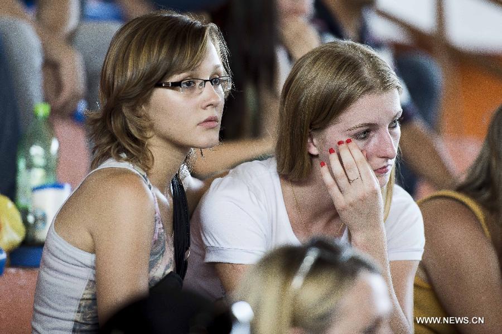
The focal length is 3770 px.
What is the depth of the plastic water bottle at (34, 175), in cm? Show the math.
Opposite edges: (40, 102), (33, 243)
True size ≈ 22.6 cm
Size in pixels = √((40 - 33)² + (243 - 102)²) = 141 px
Distance from the camera = focal length · true size / size in pixels = 3770 · 22.6 / 141 = 604.3 cm
